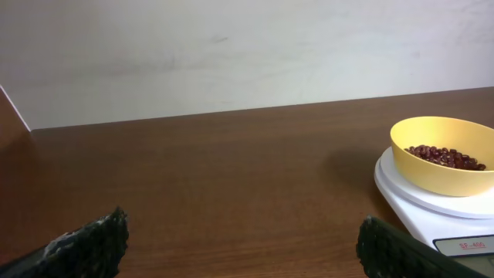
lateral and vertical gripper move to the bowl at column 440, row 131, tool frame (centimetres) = right by 25.9 / down by 6.5
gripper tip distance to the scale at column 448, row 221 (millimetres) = 278
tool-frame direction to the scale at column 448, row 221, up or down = down
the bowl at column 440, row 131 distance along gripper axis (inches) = 9.2
